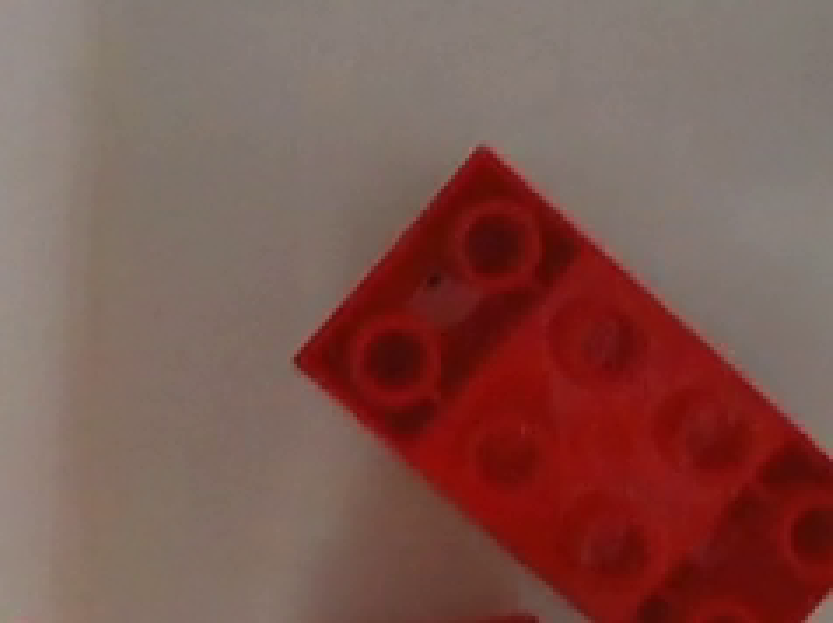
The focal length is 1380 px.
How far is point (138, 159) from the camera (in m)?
0.166
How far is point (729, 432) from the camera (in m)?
0.152
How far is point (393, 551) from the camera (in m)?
0.172
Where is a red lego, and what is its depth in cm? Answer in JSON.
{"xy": [561, 407], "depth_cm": 15.0}
